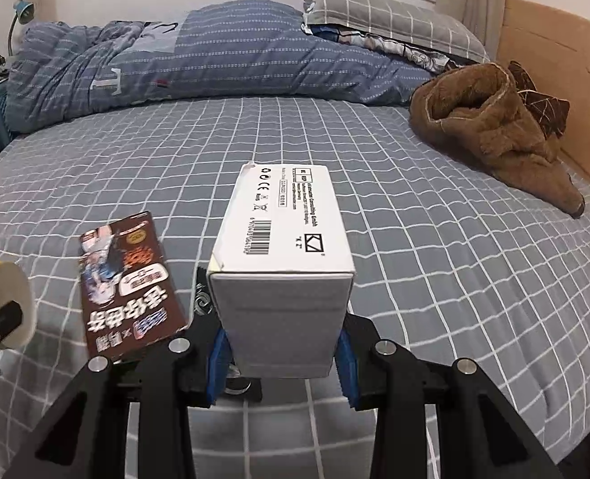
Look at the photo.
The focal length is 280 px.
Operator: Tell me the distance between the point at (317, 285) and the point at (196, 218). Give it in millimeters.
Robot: 289 mm.
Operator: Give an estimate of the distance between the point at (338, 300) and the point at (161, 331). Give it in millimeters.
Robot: 156 mm.
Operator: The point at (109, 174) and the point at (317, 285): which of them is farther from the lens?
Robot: The point at (109, 174).
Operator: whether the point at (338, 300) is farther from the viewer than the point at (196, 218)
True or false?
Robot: False.
